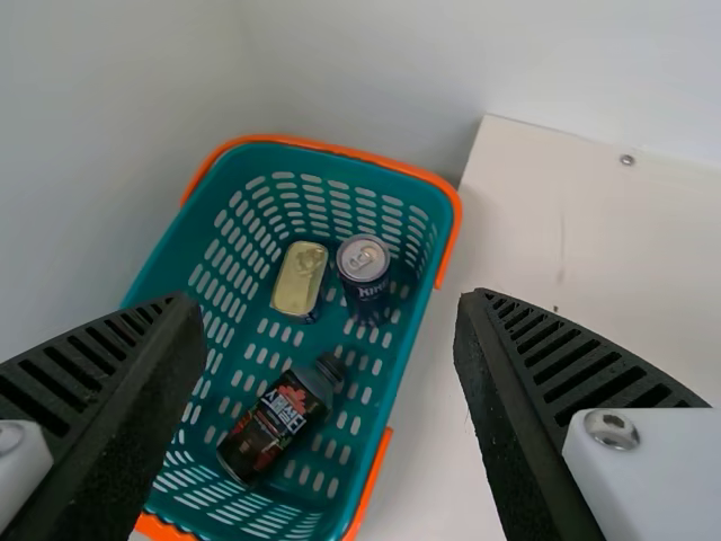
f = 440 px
The estimated depth of point (x=469, y=495) from the camera is 366 millimetres.
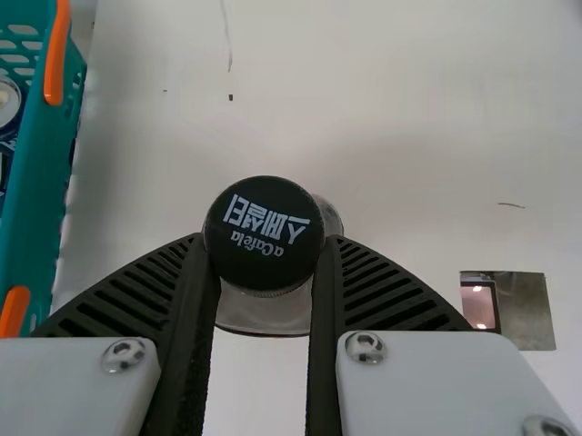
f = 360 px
The estimated depth of point (x=500, y=112) from the camera is 319 millimetres.
